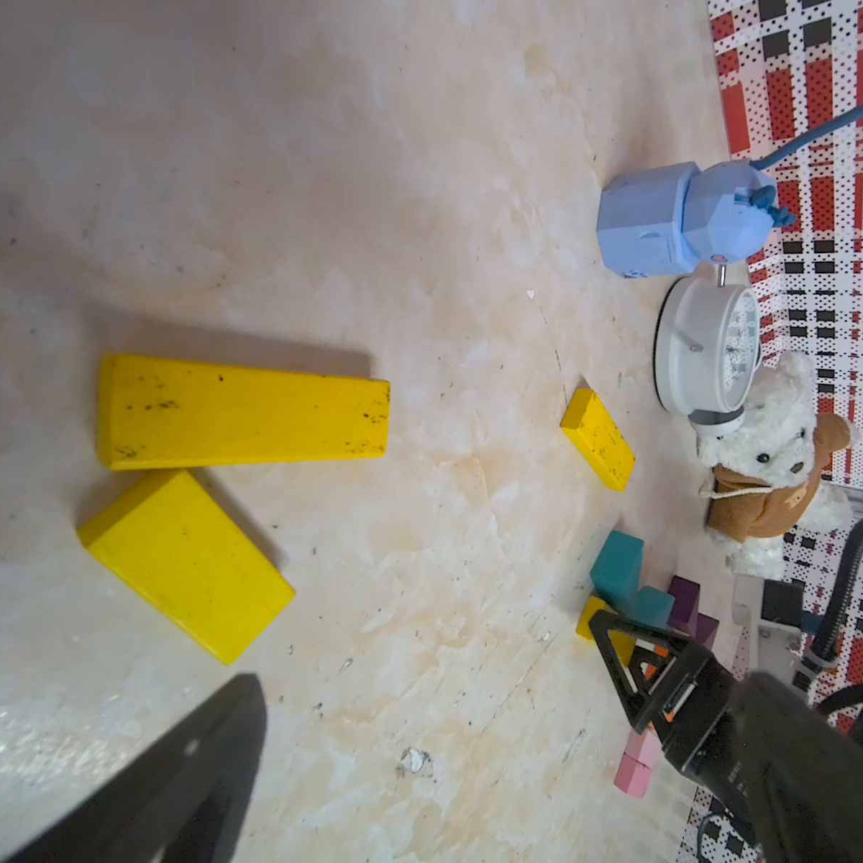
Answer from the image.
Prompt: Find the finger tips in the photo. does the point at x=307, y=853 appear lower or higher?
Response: lower

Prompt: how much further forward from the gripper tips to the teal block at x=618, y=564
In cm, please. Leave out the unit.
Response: 22.9

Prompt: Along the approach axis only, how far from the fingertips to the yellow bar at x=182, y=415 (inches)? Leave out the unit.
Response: 2.6

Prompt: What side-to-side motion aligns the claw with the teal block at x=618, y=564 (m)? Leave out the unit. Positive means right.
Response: 0.094

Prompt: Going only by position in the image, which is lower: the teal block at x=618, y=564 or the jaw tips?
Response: the jaw tips

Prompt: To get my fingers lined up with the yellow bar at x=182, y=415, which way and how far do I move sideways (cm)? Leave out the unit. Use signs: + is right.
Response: -9.3

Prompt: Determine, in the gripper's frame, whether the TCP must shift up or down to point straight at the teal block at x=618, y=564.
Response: down

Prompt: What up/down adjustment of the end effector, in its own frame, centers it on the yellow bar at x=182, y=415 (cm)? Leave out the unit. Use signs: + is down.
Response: -2.7

